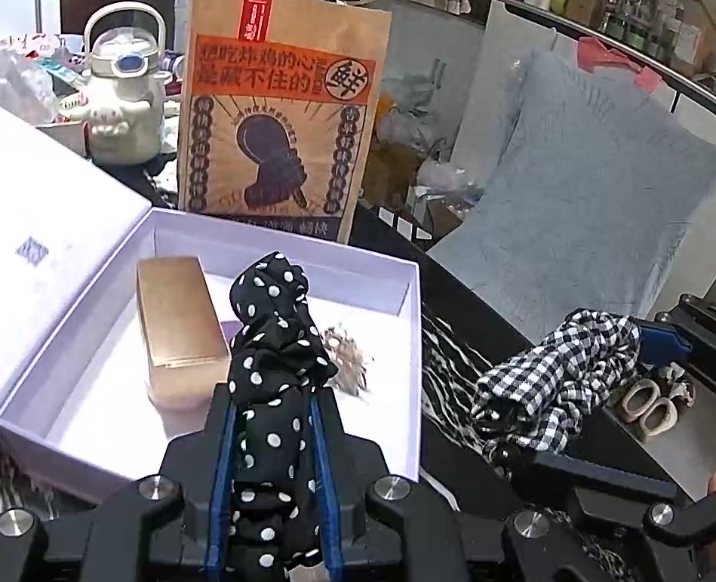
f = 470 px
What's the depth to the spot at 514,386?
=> 13cm
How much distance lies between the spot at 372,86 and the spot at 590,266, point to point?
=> 63cm
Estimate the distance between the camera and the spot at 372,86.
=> 33cm
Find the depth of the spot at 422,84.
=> 213cm
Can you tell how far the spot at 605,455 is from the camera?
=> 33cm
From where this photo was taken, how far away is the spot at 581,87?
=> 77cm
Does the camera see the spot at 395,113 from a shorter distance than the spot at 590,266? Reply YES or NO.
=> NO
